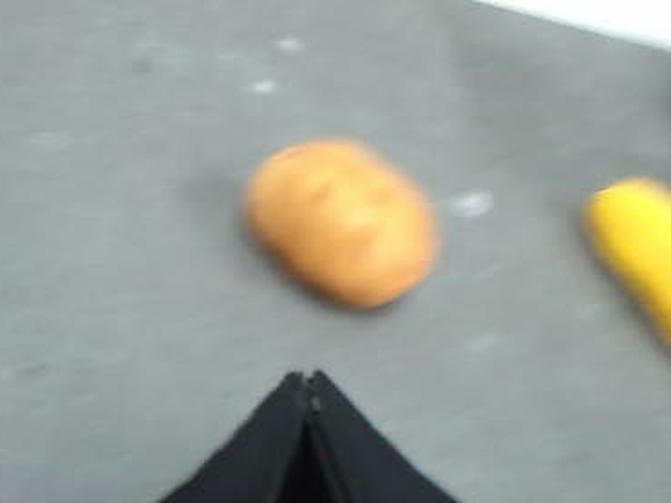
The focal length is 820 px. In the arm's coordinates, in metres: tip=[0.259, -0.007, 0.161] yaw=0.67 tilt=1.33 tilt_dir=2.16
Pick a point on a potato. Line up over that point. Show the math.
Potato: at (344, 223)
Spot straight below the gripper: below the picture
Error right in the picture ~ 0.044 m
Error up in the picture ~ 0.195 m
Picture right, in the arm's axes = (cos(yaw), sin(yaw)) = (cos(0.67), sin(0.67)) = (0.784, 0.621)
Picture up, in the arm's axes = (-sin(yaw), cos(yaw)) = (-0.621, 0.784)
Move = error right * picture right + error up * picture up = 0.044 * (0.784, 0.621) + 0.195 * (-0.621, 0.784) = (-0.087, 0.180) m
Goal = tip + move = (0.259, -0.007) + (-0.087, 0.180) = (0.172, 0.173) m
Distance to move = sqrt((-0.087)**2 + 0.180**2) = 0.200 m
Already lined up (within 0.02 m)? 0.200 >= 0.02, so no
